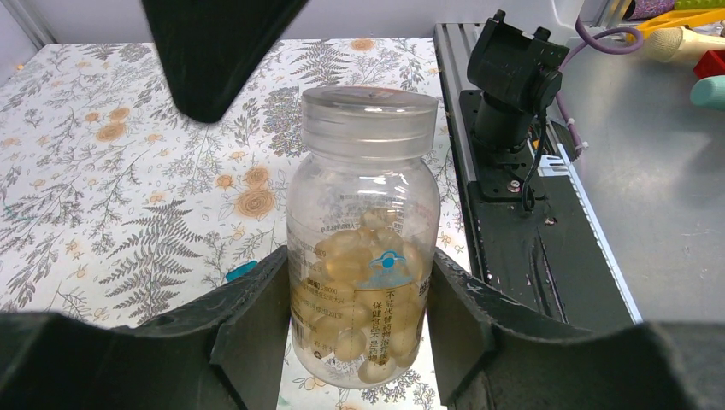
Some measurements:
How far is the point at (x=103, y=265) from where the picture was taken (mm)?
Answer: 380 millimeters
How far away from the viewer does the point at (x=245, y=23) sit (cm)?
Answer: 10.1 centimeters
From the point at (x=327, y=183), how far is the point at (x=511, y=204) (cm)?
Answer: 35.1 centimeters
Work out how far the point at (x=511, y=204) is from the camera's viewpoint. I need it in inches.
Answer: 16.1 inches
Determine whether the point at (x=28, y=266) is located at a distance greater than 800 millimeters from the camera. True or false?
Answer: false
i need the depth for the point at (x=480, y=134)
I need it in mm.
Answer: 446 millimeters
